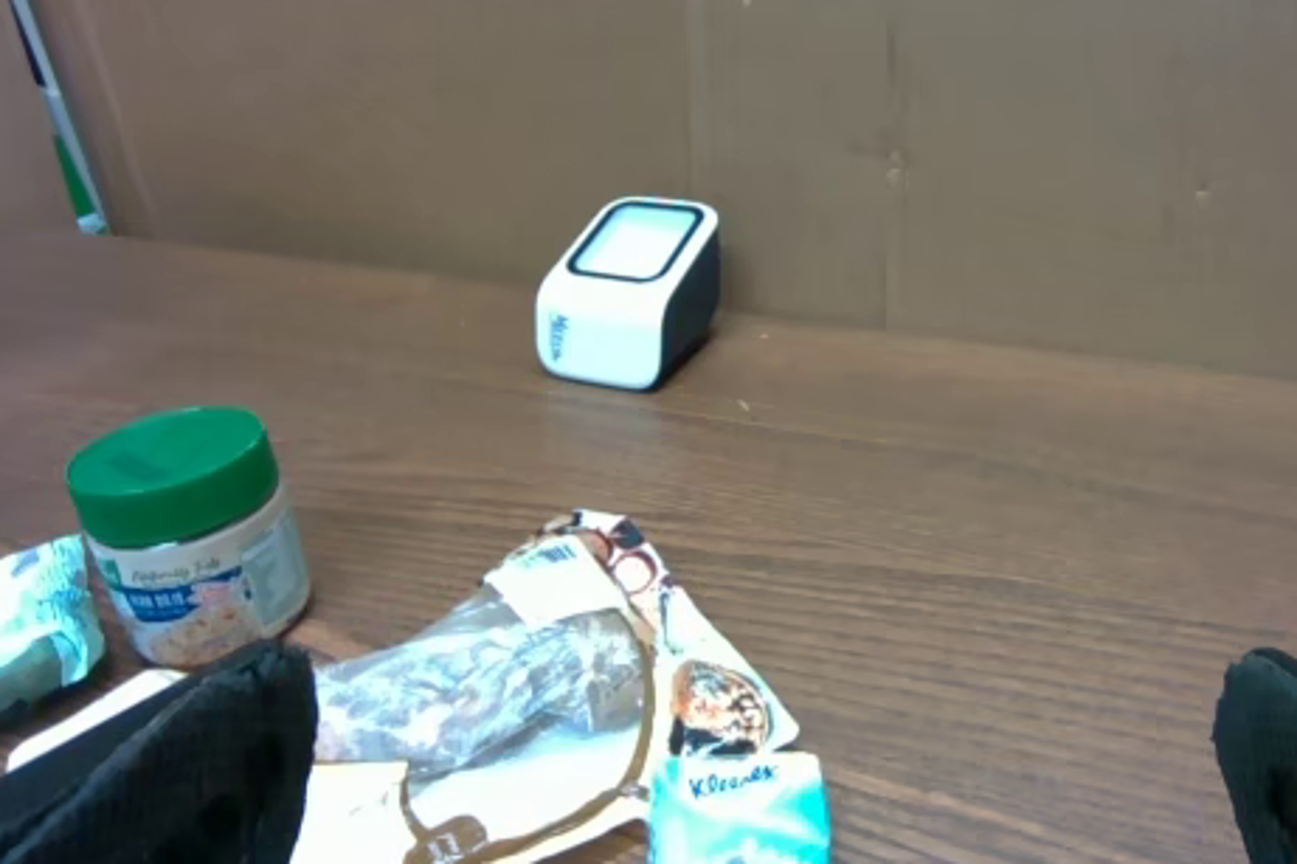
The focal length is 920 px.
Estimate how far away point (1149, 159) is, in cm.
55.5
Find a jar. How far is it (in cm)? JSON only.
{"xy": [181, 499], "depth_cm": 32.8}
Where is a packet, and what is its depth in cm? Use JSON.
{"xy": [499, 735], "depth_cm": 30.2}
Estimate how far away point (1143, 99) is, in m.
0.54
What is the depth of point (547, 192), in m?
0.71
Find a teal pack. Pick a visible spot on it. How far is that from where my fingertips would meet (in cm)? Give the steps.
Where the fingertips would meet: pixel (786, 692), depth ≈ 9.5 cm
Teal pack: pixel (735, 806), depth ≈ 26.6 cm
Forward = object depth - fingertip depth = 26.6 - 9.5 = 17.1 cm
Right of the fingertips ≈ -1.5 cm
Down from the fingertips ≈ 9.7 cm
Distance = sqrt(forward^2 + right^2 + down^2) = sqrt(17.1^2 + (-1.5)^2 + 9.7^2) = 19.7 cm
